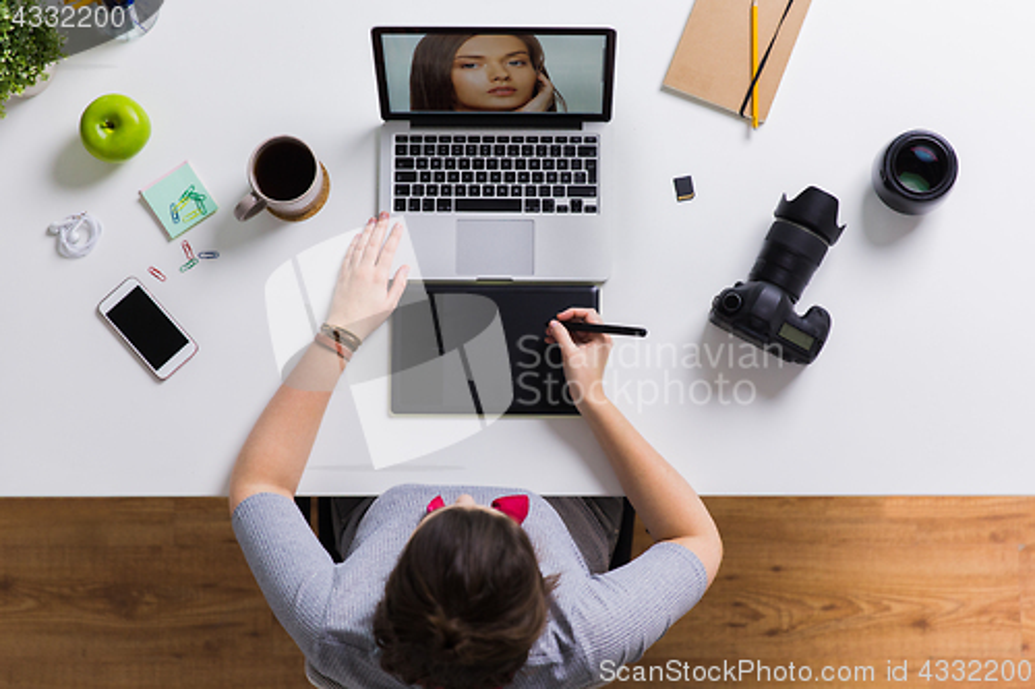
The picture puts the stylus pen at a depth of 116.1 cm.
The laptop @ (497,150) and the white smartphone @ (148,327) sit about 53.6 cm from each other.
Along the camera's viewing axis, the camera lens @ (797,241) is 114.1 cm out.
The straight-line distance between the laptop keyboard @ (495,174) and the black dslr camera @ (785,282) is 41.5 cm.
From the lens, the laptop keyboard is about 119.9 cm away.
